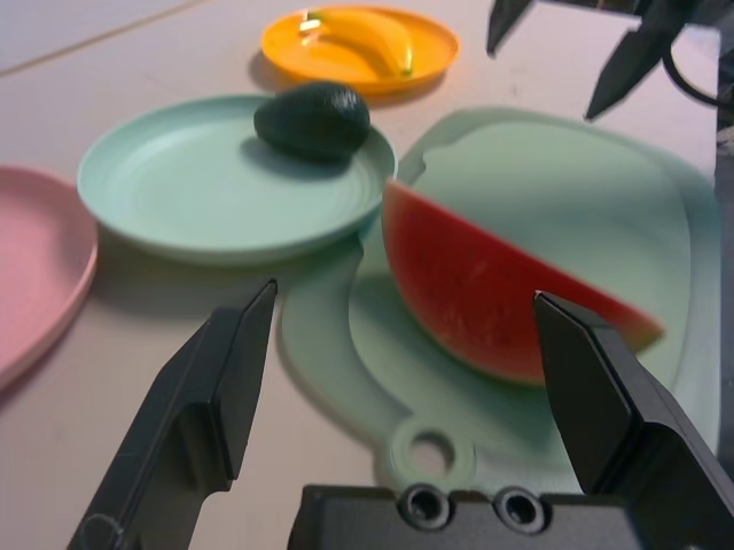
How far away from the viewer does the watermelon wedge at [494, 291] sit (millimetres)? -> Its depth is about 177 mm.
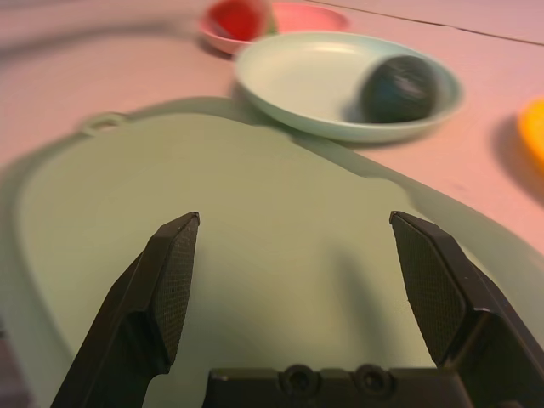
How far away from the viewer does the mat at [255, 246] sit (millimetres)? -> Its depth is about 171 mm.
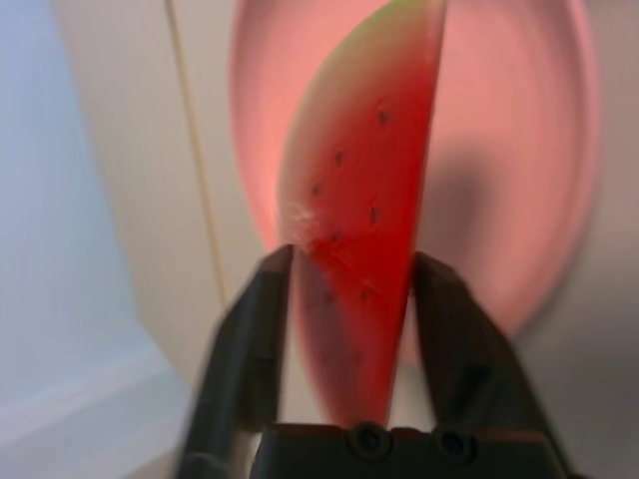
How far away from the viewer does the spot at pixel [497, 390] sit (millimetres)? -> Its depth is about 78 mm.
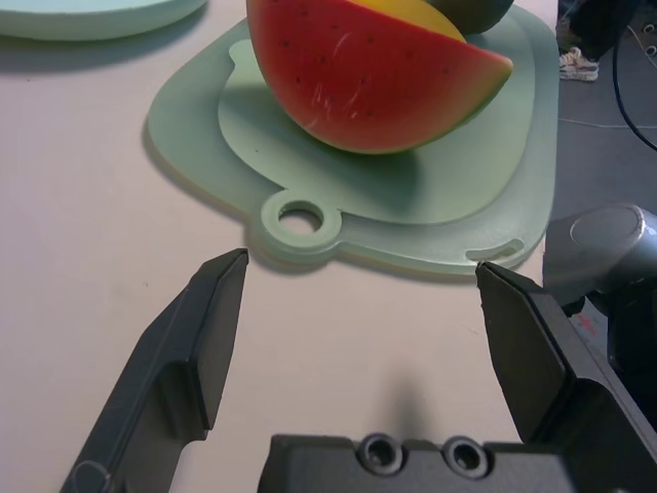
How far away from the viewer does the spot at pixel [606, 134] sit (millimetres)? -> Its depth is about 1558 mm.
